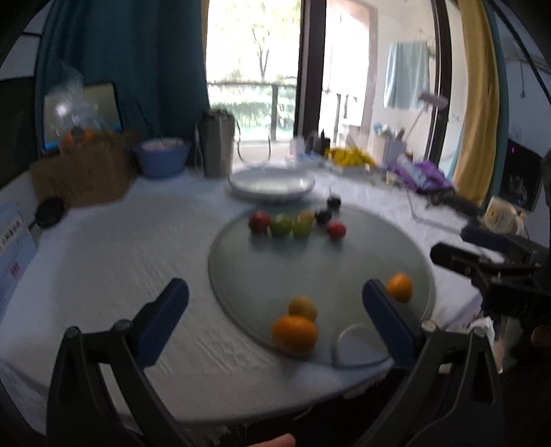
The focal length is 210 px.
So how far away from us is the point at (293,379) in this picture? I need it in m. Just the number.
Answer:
0.136
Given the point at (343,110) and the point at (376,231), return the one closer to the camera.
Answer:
point at (376,231)
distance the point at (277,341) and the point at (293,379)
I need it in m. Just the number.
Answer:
0.038
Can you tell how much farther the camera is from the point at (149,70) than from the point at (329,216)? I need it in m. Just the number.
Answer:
0.072
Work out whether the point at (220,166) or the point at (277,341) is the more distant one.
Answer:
point at (220,166)
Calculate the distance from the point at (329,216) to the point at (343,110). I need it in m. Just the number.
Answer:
2.330
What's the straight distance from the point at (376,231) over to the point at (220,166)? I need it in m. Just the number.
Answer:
0.367
